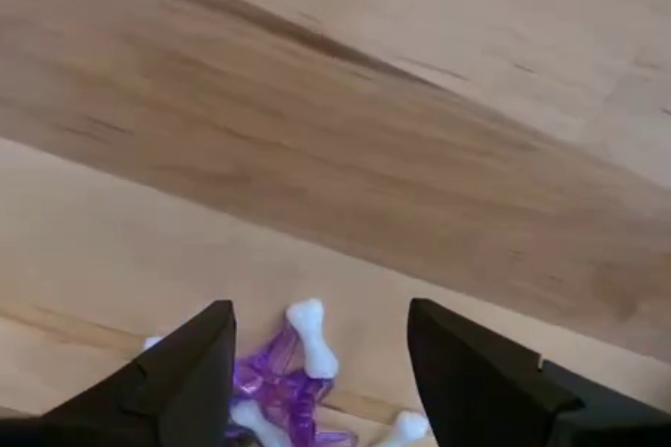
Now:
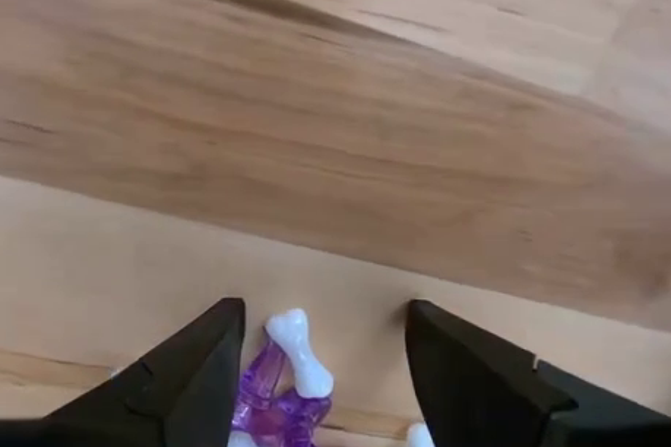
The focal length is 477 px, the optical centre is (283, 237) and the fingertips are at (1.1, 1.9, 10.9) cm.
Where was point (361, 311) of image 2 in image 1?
[370, 306]
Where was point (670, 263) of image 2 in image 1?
[641, 292]
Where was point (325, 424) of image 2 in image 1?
[325, 404]
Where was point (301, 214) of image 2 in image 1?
[327, 219]
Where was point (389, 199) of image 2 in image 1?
[404, 213]
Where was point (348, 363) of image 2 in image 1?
[354, 351]
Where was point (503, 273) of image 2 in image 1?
[495, 286]
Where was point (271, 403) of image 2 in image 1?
[281, 380]
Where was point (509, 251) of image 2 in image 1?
[502, 268]
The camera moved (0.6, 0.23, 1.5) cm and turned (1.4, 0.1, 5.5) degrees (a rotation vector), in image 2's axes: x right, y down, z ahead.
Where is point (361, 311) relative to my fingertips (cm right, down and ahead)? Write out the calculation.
Match in image 1: (370, 306)
Lens distortion: small, but the parallax is too slight for a reliable depth
Depth: about 10.6 cm
Right of the camera = (x - centre x) * depth / focal length = (361 - 283) * 10.6 / 477 = 1.7 cm
Down from the camera = (y - centre y) * depth / focal length = (311 - 237) * 10.6 / 477 = 1.6 cm
Offset = (right, down, depth) - fingertips = (1.7, 1.6, 10.6) - (1.1, 1.9, 10.9) = (0.6, -0.3, -0.3) cm
If I closed now, would that point be between the fingertips? yes
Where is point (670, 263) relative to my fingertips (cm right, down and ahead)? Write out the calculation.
Match in image 1: (641, 292)
Lens distortion: small
Corrected for the turn = (641, 292) rotated by (-1.4, -0.1, -5.5) degrees = (645, 269)
Shift in x = 645 - 670 = -25 px
Pixels from centre = 645 - 283 = 362 px
Depth = (focal length * move right - pixels from centre * move ahead) / shift = (477 * 0.6 - 362 * 1.5) / (-25) = (286.2 - 543) / (-25) = -256.8 / (-25) = 10.3 cm
Right of the camera = (x - centre x) * depth / focal length = (670 - 283) * 10.3 / 477 = 8.4 cm
Down from the camera = (y - centre y) * depth / focal length = (263 - 237) * 10.3 / 477 = 0.6 cm
Offset = (right, down, depth) - fingertips = (8.4, 0.6, 10.3) - (1.1, 1.9, 10.9) = (7.3, -1.3, -0.6) cm
If I closed now, would that point be between the fingertips? no
